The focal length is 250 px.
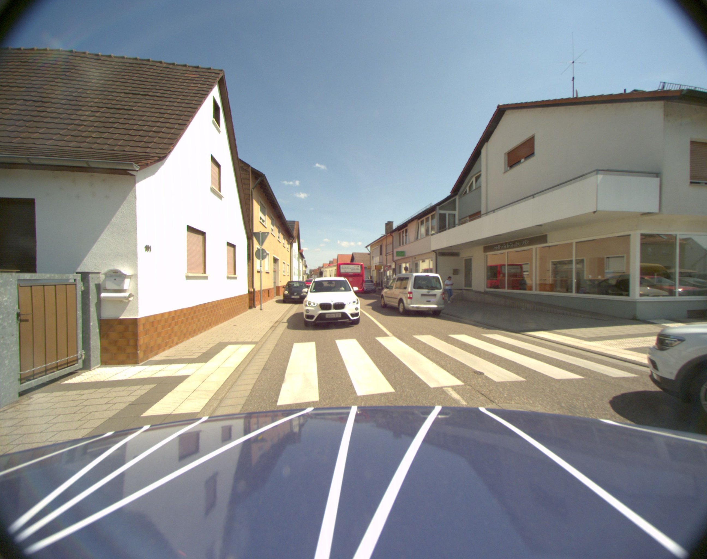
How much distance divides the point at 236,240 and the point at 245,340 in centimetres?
506

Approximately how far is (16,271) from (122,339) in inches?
80.2

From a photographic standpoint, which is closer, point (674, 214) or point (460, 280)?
point (674, 214)

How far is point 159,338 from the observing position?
506cm

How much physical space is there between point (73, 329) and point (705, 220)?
16.5 meters

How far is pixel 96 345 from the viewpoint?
4.22 metres

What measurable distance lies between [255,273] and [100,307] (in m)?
9.23

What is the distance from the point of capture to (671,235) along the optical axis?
334 inches

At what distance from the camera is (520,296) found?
1310cm

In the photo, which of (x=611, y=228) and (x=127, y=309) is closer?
(x=127, y=309)

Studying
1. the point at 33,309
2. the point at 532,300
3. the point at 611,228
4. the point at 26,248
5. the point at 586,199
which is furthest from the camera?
the point at 532,300

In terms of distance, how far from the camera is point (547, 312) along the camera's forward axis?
33.9 ft

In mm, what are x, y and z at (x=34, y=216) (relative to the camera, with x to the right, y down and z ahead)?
(-5248, -1085, 4070)

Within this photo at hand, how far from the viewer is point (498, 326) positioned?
341 inches

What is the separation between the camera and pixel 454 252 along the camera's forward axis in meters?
18.4

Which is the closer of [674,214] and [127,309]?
[127,309]

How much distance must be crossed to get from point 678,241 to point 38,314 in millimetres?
16480

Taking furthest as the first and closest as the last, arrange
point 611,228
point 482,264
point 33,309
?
point 482,264 > point 611,228 > point 33,309

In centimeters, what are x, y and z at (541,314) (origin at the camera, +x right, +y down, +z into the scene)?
(792, 137, 1052)

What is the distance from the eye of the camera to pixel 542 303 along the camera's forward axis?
11.8 meters

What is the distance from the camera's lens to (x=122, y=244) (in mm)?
4307

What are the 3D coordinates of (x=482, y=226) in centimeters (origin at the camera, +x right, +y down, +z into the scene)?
(643, -278, 1253)

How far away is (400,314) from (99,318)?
9.60 meters
